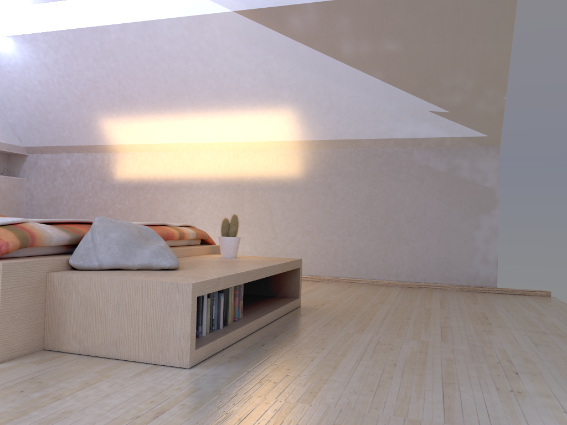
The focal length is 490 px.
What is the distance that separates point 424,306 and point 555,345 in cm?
106

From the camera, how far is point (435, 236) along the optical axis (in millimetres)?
4268

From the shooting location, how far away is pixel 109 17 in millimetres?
4211

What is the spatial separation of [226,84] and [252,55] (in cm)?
39

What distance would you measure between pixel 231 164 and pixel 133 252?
9.14 ft

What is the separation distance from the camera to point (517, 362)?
1.98 meters

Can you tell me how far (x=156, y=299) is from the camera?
180 cm

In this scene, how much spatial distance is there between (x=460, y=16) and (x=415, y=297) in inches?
81.7

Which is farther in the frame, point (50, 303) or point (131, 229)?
point (131, 229)

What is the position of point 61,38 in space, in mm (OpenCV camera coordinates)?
(-2019, -1586, 4471)

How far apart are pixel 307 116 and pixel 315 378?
3.07 meters

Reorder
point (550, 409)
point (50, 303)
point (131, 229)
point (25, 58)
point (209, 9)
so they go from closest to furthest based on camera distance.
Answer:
point (550, 409) < point (50, 303) < point (131, 229) < point (209, 9) < point (25, 58)

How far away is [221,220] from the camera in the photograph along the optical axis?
488 centimetres

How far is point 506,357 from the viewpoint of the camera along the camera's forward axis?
2.04m

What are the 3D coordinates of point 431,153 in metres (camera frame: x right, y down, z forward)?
(1.30, -0.52, 4.30)

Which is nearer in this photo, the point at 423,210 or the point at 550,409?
the point at 550,409

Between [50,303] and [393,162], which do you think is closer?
[50,303]

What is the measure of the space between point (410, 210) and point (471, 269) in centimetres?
72

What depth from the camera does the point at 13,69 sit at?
4.85 meters

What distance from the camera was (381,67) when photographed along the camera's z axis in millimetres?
3926

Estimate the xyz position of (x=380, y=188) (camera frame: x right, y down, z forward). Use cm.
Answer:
(87, -21, 442)

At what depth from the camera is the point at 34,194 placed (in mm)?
5590

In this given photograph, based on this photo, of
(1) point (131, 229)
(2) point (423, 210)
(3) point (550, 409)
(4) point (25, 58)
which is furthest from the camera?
(4) point (25, 58)
